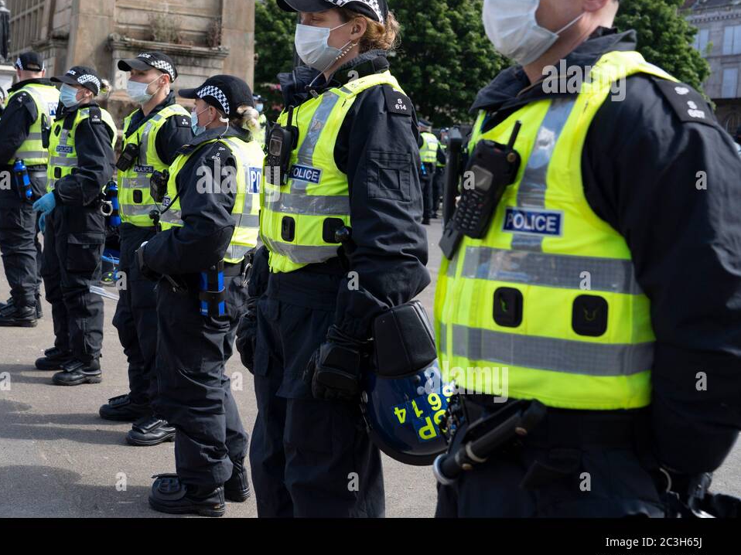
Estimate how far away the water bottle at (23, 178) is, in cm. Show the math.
Edges: (17, 159), (29, 201)
Real size ≈ 39.5 cm
Apparent size = √((29 − 17)² + (201 − 159)²) = 44 px
Focal length ≈ 1100 px
Depth = focal length × real size / apparent size = 1100 × 39.5 / 44 = 987.5 cm
